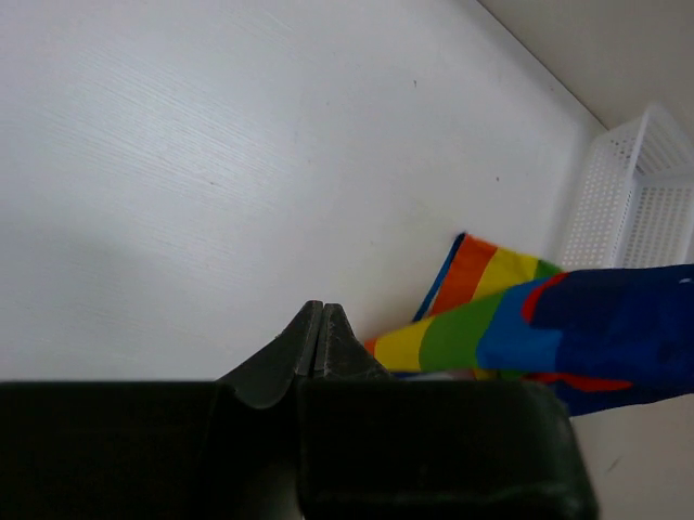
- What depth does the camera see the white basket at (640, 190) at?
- approximately 875 mm
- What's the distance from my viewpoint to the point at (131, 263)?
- approximately 410 mm
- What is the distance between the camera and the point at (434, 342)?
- approximately 466 mm
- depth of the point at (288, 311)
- approximately 499 mm
